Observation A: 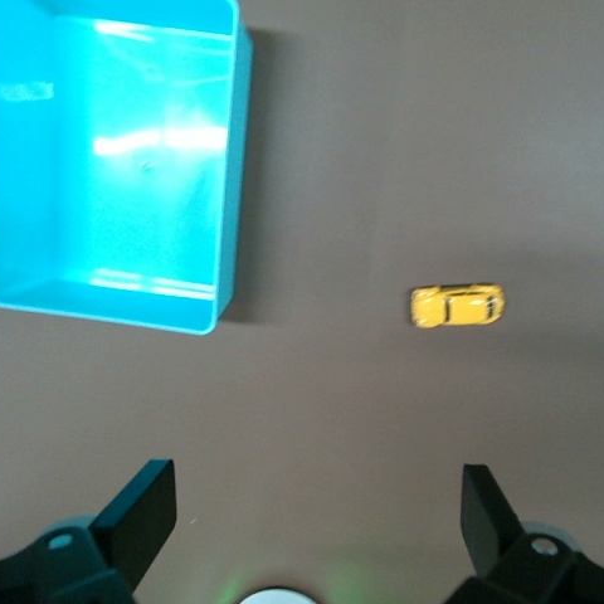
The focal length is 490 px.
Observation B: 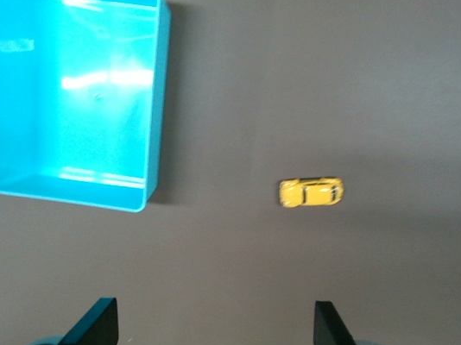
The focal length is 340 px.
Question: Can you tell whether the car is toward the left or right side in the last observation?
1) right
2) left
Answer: 1

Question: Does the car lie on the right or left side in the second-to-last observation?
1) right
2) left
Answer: 1

